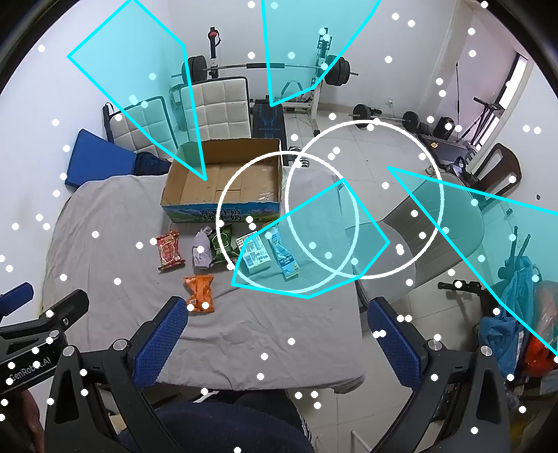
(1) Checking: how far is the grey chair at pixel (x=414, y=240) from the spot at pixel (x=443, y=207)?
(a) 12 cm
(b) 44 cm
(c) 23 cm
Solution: c
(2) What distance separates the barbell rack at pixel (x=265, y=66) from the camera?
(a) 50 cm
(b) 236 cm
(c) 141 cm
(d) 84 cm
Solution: c
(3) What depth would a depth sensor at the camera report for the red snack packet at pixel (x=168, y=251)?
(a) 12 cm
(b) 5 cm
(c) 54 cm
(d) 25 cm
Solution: c
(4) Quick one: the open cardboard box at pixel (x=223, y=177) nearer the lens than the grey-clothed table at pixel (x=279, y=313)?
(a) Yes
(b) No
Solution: b
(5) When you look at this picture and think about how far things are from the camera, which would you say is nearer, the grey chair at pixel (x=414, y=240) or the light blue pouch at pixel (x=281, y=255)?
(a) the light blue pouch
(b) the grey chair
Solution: a
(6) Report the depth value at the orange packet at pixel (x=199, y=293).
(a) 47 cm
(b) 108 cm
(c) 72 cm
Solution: a
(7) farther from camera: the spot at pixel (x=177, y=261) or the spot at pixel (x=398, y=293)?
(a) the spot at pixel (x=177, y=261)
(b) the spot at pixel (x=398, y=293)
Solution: b
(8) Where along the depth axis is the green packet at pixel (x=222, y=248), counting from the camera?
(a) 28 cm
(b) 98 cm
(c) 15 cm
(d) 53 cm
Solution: d
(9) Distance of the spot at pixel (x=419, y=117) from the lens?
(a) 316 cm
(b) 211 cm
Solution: b
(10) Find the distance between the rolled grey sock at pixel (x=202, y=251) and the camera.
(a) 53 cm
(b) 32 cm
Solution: a
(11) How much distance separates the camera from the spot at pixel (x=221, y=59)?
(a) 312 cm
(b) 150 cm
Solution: b
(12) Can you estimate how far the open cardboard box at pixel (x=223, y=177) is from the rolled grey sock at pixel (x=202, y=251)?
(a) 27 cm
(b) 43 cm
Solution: a
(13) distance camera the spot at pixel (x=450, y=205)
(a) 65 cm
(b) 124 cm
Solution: a
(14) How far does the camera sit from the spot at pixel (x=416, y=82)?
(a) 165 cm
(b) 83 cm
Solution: a
